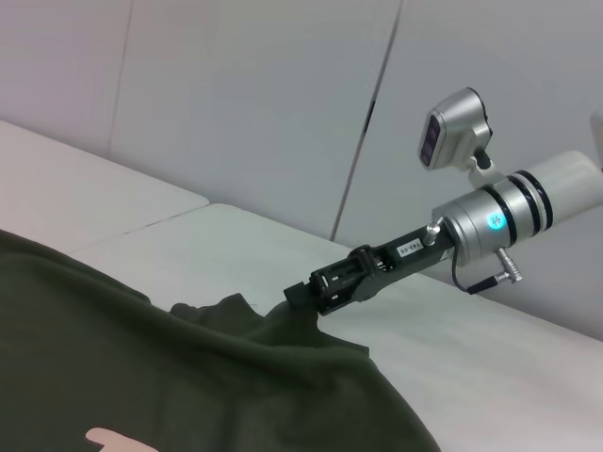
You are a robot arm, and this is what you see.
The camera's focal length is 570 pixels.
Comparing pixel x=414, y=91 with pixel x=107, y=305, the object at greater depth is pixel x=414, y=91.
The image puts pixel x=319, y=63 at a depth of 30.6 inches.
Along the camera's viewing axis, pixel x=580, y=178 is 19.0 inches out.
